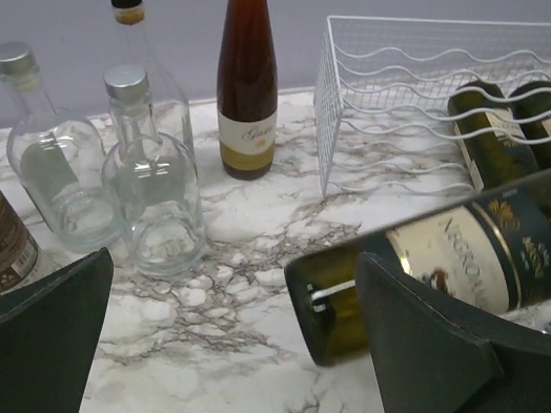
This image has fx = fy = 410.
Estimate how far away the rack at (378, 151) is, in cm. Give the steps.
Real span ≈ 23.8 cm
Edge pixels: (449, 21), (449, 193)
Apparent span = 193 - 21 = 172 px
Distance = focal length · real span / apparent span = 410 · 23.8 / 172 = 56.7 cm
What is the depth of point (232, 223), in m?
0.529
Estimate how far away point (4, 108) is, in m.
0.626
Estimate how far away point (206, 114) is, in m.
0.666
